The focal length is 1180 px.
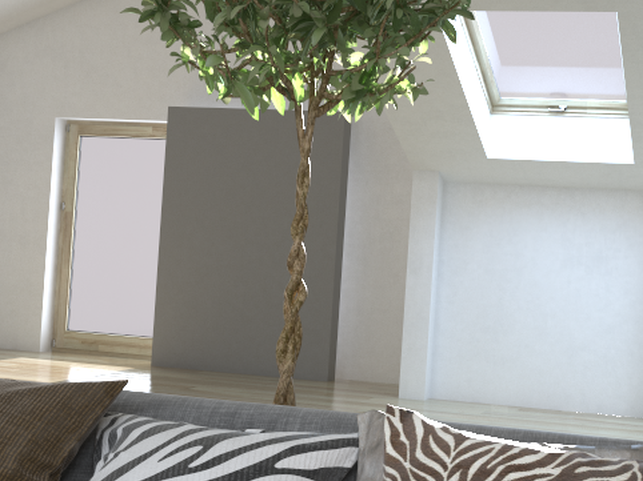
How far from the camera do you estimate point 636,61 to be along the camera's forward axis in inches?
273

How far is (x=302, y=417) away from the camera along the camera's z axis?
233cm

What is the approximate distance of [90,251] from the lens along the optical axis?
36.7 feet

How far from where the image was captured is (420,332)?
8825 mm

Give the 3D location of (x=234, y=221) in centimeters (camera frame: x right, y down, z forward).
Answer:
(-73, -16, 1013)

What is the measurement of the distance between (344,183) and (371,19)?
7329 millimetres

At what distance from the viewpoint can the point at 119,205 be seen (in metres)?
11.1

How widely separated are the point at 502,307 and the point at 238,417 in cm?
661

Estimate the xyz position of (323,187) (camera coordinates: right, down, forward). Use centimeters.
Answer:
(2, -44, 987)

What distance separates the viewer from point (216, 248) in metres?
10.2

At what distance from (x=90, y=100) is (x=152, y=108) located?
2.08ft

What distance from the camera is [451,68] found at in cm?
743

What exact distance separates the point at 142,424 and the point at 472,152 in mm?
6394

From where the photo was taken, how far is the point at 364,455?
216 cm

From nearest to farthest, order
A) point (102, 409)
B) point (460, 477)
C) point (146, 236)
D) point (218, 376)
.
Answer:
point (460, 477), point (102, 409), point (218, 376), point (146, 236)

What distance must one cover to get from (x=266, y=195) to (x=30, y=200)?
2.47 meters

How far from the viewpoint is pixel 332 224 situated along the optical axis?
9827mm

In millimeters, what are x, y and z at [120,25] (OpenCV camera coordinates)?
(-1799, -1937, 10919)

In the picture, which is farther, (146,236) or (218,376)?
(146,236)

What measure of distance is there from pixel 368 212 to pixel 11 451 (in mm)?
7895

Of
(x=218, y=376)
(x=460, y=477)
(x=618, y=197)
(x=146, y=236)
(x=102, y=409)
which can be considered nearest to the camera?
(x=460, y=477)

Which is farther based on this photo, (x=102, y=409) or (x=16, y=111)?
(x=16, y=111)
